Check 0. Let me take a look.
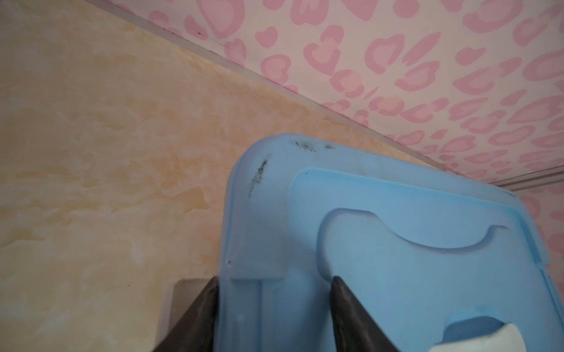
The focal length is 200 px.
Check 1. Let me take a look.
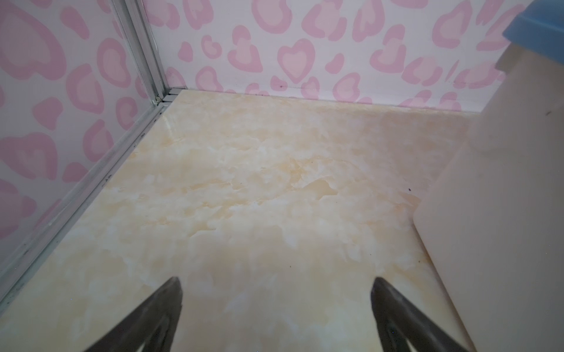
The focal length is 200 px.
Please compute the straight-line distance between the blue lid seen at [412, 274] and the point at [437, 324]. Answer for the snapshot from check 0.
Estimated: 29 mm.
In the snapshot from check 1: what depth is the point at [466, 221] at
It's 161 mm away.
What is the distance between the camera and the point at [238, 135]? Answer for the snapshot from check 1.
315 mm or so.
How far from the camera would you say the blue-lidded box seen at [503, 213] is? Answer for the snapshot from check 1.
Estimated at 135 mm.
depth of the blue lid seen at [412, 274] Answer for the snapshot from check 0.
Roughly 118 mm.
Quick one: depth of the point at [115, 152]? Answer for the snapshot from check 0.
Close to 231 mm.
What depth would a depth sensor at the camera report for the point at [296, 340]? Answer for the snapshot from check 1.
Somewhere near 152 mm.
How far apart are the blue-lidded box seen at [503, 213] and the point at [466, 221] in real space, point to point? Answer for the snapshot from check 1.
Close to 29 mm.
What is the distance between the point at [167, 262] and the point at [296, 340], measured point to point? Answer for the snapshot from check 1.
Straight line: 128 mm.
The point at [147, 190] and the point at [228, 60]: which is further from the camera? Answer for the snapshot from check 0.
The point at [228, 60], by depth.
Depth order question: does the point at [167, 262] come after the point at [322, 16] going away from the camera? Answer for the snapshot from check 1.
Nope
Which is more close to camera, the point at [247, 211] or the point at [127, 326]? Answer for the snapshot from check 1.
The nearer one is the point at [127, 326].
